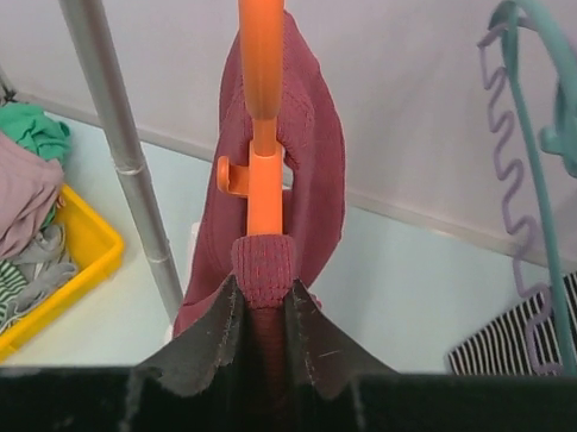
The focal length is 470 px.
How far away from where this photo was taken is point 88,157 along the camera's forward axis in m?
0.804

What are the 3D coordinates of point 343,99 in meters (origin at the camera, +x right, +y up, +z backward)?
(0.074, 0.160, -0.646)

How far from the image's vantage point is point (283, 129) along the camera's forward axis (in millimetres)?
143

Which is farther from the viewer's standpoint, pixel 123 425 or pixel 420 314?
pixel 420 314

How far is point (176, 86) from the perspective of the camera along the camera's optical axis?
2.405 feet

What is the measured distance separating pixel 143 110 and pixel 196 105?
12.0 cm

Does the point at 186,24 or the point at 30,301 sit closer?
the point at 30,301

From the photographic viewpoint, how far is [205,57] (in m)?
0.667

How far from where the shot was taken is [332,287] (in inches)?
27.18

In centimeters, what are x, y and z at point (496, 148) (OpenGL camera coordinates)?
(26.6, 8.7, -60.5)

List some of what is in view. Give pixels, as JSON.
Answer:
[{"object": "lilac hanger", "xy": [502, 175]}, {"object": "teal hanger", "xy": [568, 139]}]

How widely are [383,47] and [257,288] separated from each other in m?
0.505

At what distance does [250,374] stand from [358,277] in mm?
600

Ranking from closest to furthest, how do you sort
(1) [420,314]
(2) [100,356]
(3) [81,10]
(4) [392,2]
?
(3) [81,10], (4) [392,2], (2) [100,356], (1) [420,314]

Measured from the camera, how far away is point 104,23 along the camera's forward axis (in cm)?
22.2

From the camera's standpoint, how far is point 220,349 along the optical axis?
0.084 metres

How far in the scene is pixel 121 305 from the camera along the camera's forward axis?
65.8 centimetres

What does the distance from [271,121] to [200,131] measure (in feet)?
2.314
